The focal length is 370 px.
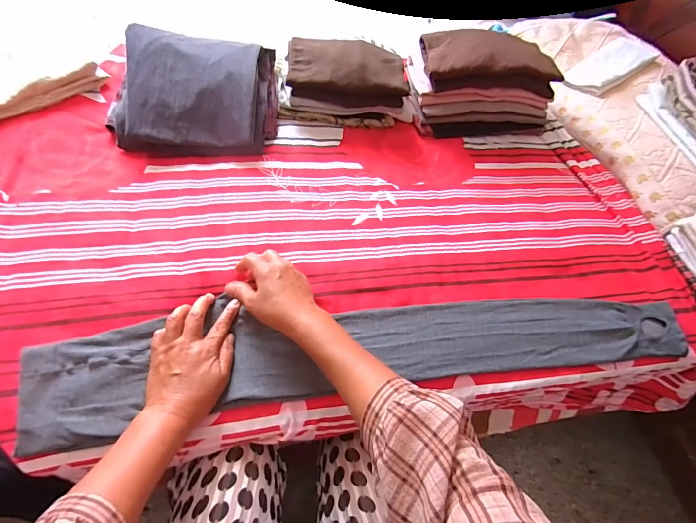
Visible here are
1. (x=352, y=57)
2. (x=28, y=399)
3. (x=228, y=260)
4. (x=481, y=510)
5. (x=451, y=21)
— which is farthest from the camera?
(x=451, y=21)

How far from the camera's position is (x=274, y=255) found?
1.667 ft

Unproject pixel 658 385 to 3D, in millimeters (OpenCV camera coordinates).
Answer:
(532, 211, 639)

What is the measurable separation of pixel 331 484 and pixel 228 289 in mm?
288

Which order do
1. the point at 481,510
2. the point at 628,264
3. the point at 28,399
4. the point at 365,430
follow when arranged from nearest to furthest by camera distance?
1. the point at 481,510
2. the point at 365,430
3. the point at 28,399
4. the point at 628,264

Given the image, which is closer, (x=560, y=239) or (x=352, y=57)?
(x=560, y=239)

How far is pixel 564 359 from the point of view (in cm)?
54.5

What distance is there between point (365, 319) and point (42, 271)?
44.6cm

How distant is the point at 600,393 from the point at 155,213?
810 millimetres

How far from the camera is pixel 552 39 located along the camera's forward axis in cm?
97.3

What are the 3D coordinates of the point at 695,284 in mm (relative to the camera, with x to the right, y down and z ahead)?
(578, 38, 621)

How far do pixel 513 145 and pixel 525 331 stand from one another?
452 mm

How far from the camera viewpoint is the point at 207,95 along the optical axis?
650 mm

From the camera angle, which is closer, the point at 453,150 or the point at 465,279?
the point at 465,279

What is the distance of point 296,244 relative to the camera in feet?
1.879

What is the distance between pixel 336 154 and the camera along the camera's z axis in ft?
2.370

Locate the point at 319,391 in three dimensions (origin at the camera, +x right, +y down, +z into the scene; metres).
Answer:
(-0.036, 0.166, 0.478)

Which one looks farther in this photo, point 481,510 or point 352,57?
point 352,57

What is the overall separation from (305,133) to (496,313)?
0.490m

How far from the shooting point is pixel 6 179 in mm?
564

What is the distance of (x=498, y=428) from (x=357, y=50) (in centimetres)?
76.9

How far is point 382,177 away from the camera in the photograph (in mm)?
698

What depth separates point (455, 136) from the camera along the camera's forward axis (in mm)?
800
